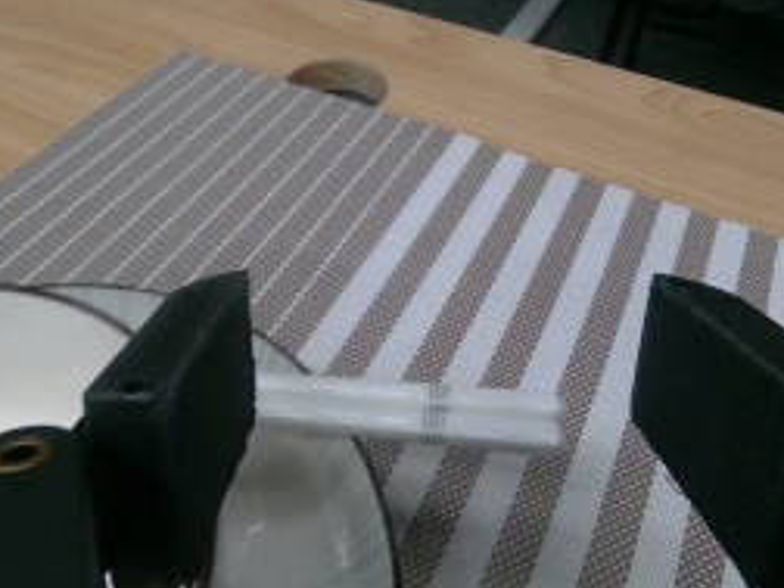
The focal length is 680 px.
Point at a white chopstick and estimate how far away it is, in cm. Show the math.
Location: (430, 412)
Opposite edges: (408, 439), (412, 384)
Apparent size = √((412 - 408)² + (439 - 384)²) = 55 px
True size ≈ 1.4 cm
Distance from the camera = focal length · true size / apparent size = 680 · 1.4 / 55 = 17.3 cm
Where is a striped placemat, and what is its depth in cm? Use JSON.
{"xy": [449, 262], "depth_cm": 24.7}
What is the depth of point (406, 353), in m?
0.22
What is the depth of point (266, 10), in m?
0.37
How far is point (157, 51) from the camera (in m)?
0.34
